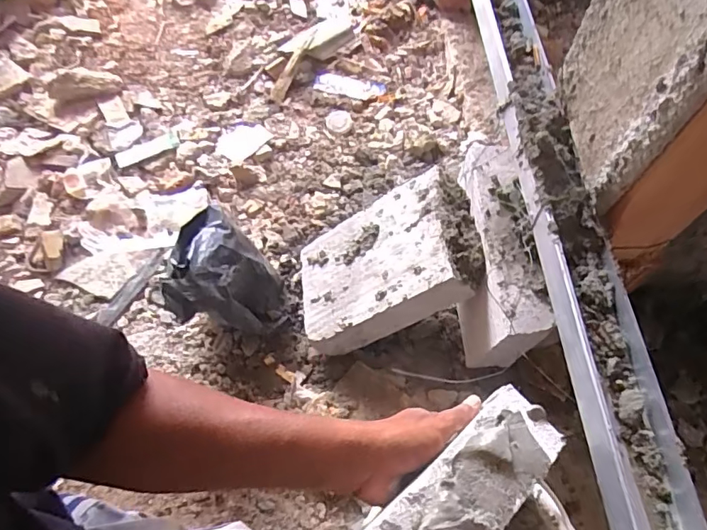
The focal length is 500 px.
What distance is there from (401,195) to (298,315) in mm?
283

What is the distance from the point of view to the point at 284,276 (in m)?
0.914

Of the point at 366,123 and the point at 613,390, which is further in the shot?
the point at 366,123

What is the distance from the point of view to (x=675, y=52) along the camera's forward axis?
0.410 metres

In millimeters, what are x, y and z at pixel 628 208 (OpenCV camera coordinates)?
(290, -59, 508)

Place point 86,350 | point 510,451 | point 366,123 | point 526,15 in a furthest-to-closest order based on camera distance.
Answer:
point 366,123 → point 526,15 → point 510,451 → point 86,350

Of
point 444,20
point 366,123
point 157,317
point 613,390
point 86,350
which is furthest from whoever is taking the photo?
point 444,20

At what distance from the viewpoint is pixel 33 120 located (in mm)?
1032

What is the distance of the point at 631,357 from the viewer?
0.497 m

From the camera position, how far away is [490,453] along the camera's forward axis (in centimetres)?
42.3

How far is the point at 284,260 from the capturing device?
93.3 centimetres

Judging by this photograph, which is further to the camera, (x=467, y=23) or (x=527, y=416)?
(x=467, y=23)

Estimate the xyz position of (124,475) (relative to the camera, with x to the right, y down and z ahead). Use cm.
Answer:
(-17.0, 15.7, 39.0)

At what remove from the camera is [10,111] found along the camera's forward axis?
3.386 feet

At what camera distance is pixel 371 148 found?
1.071 meters

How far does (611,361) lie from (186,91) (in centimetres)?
100.0

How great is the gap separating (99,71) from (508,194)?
868mm

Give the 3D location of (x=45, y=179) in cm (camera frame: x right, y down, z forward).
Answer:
(-56.8, -15.9, 97.9)

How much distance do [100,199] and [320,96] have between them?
1.647 feet

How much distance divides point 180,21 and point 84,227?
1.777ft

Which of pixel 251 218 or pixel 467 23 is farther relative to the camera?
pixel 467 23

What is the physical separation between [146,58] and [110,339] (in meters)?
0.950

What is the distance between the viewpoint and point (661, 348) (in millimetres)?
830
